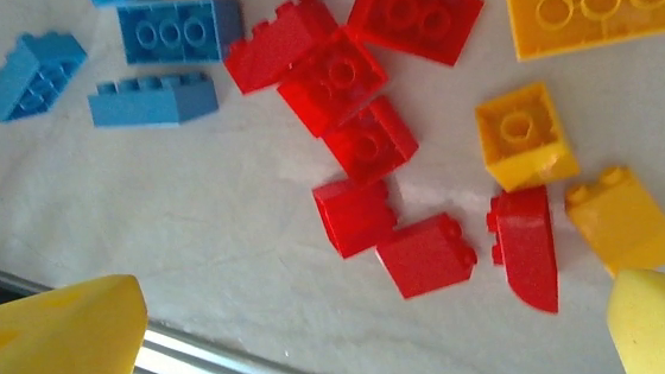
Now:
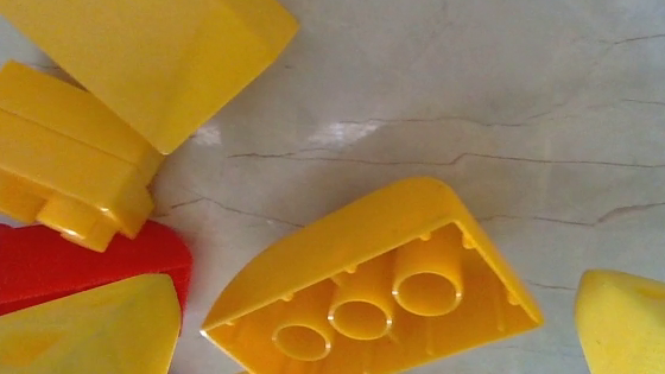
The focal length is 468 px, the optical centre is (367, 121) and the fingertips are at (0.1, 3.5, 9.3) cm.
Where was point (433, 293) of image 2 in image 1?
out of view
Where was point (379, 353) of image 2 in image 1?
[595, 31]
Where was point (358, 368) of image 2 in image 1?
[578, 39]
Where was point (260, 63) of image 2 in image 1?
out of view
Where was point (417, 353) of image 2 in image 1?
[617, 35]
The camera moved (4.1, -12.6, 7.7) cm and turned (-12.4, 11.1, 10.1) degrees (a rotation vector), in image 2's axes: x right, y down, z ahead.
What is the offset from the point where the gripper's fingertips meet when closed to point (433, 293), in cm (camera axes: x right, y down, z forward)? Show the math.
In image 1: out of view, so can't triangulate
Estimated depth: about 8.7 cm
Right of the camera = (x - centre x) * depth / focal length = (433 - 367) * 8.7 / 468 = 1.2 cm
Down from the camera = (y - centre y) * depth / focal length = (293 - 121) * 8.7 / 468 = 3.2 cm
From the fingertips = (right, down, depth) - fingertips = (1.2, 3.2, 8.7) - (0.1, 3.5, 9.3) = (1.1, -0.3, -0.6) cm
If I closed now, would that point be between the fingertips? yes
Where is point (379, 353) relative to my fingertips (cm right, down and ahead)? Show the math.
In image 1: (595, 31)
Lens distortion: small
Without the rotation = (595, 31) rotated by (12.4, -11.1, -10.1) degrees = (476, -102)
Disparity in y = -102 - 353 = -455 px
Pixels from centre = -102 - 121 = -223 px
Depth = (focal length * move down - pixels from centre * move ahead) / disparity = (468 * (-12.6) - (-223) * 7.7) / (-455) = (-5896.8 - (-1717.1)) / (-455) = -4179.7 / (-455) = 9.2 cm
Right of the camera = (x - centre x) * depth / focal length = (379 - 367) * 9.2 / 468 = 0.2 cm
Down from the camera = (y - centre y) * depth / focal length = (353 - 121) * 9.2 / 468 = 4.6 cm
From the fingertips = (right, down, depth) - fingertips = (0.2, 4.6, 9.2) - (0.1, 3.5, 9.3) = (0.1, 1.1, -0.1) cm
If I closed now, would that point be between the fingertips? yes
